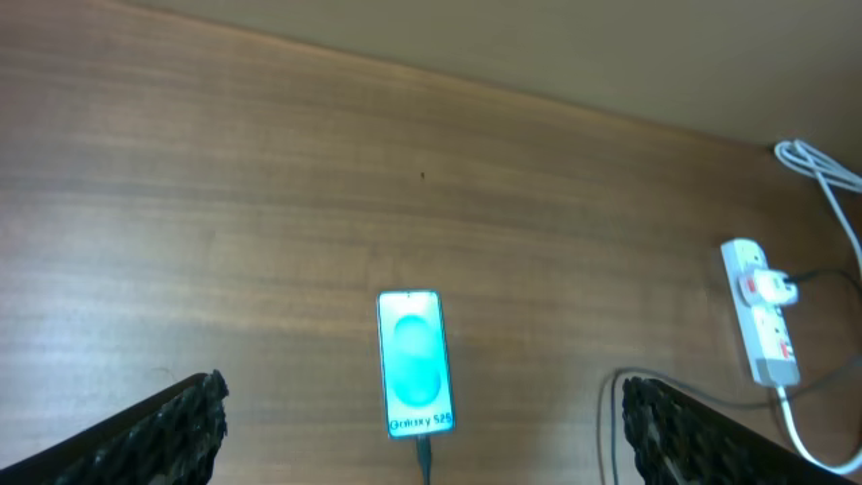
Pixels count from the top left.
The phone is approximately 0.070 metres in width.
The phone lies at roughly 0.456 metres from the camera.
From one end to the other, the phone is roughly 0.146 metres.
